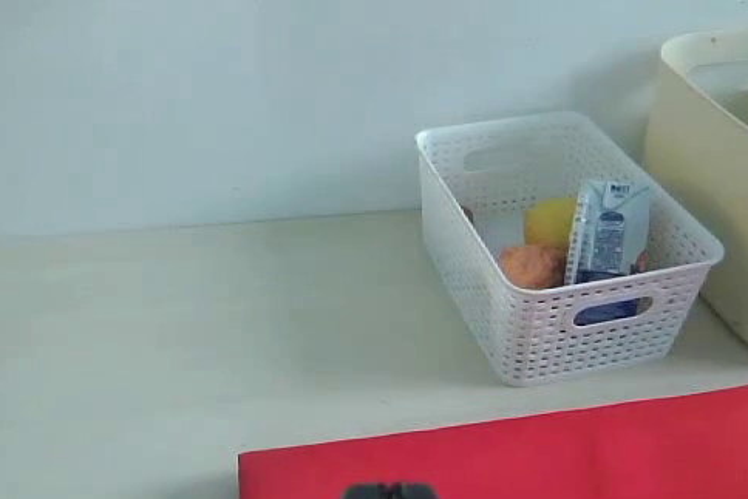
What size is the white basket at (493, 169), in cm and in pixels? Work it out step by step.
Real size ≈ 18.1 cm
Opposite edges: (438, 266), (689, 214)
Size in the image = √((689 − 438)² + (266 − 214)²) = 256 px
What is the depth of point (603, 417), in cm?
46.1
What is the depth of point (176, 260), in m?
0.616
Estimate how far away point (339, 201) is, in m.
0.658
